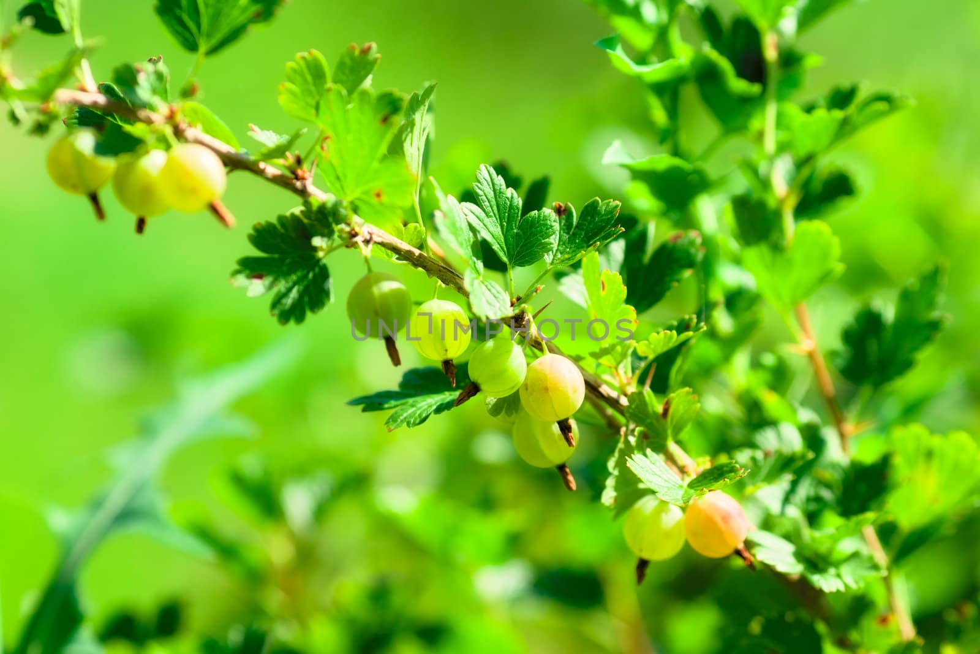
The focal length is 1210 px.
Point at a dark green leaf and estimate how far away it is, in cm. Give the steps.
Position in the image: (893, 333)
Edge pixels: (847, 377), (945, 281)
Size in pixels = sqrt((945 - 847)^2 + (377 - 281)^2) = 137 px
Actual size: about 3.8 cm
Distance = focal length * actual size / size in pixels = 1210 * 3.8 / 137 = 33.6 cm
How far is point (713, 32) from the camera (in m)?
0.337
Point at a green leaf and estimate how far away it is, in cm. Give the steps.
Position in the image: (365, 154)
Edge pixels: (342, 87), (385, 225)
Size in pixels = sqrt((385 - 342)^2 + (225 - 87)^2) = 145 px
Actual size: about 3.0 cm
Distance = focal length * actual size / size in pixels = 1210 * 3.0 / 145 = 25.0 cm
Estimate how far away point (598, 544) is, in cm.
42.3
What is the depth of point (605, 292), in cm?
26.0
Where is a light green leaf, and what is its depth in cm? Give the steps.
Position in the image: (795, 265)
Edge pixels: (757, 285), (839, 241)
Size in pixels = sqrt((839 - 757)^2 + (285 - 241)^2) = 93 px
Actual size: about 2.5 cm
Distance = focal length * actual size / size in pixels = 1210 * 2.5 / 93 = 32.5 cm
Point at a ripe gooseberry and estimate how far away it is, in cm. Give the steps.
Position in the image: (380, 309)
Edge pixels: (370, 273), (396, 365)
Size in pixels = sqrt((396 - 370)^2 + (365 - 273)^2) = 96 px
Actual size: about 2.0 cm
Distance = focal length * actual size / size in pixels = 1210 * 2.0 / 96 = 25.2 cm
